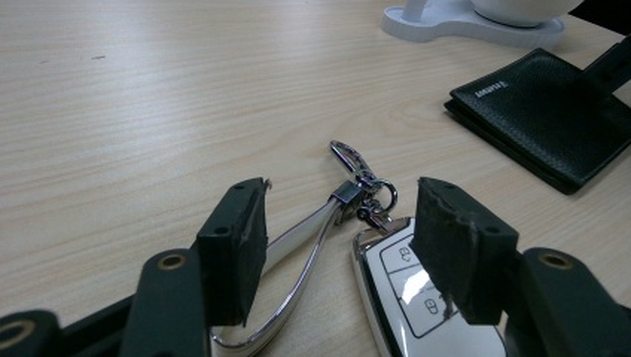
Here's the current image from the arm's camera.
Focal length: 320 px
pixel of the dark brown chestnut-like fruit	Not in the image.
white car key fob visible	YES.
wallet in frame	YES.
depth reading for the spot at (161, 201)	15 centimetres.
